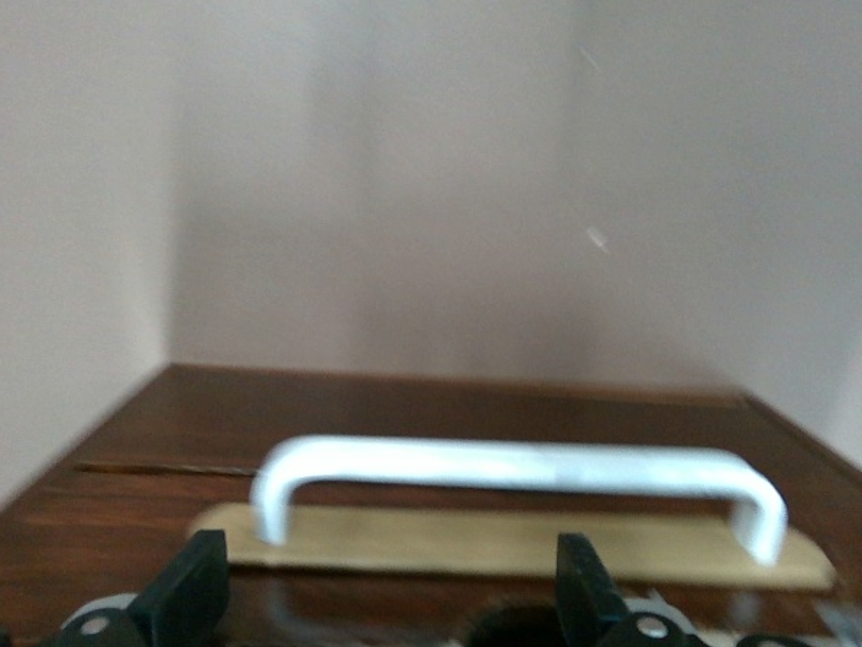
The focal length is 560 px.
### What horizontal-and-vertical displacement aligns the gripper with the handle?
97 mm right; 23 mm up.

### Can you tell how far the handle is from the camera?
172 mm.

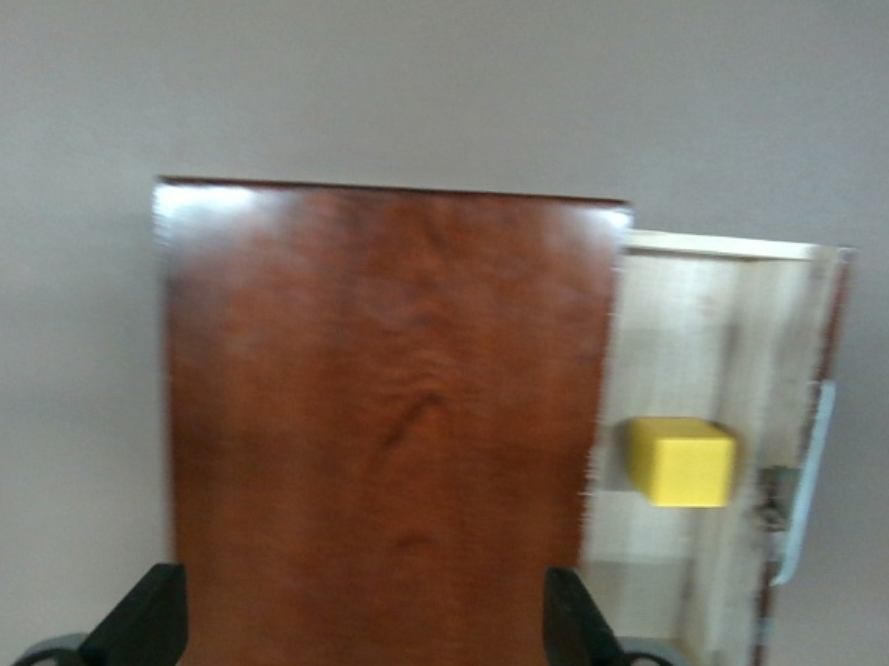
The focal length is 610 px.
### Can you tell how far the small bright yellow cube is from the camera?
403 mm.

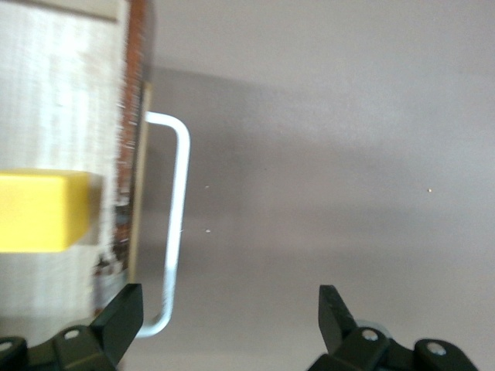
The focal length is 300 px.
### Can you tell how far the handle is from the camera?
224 mm.

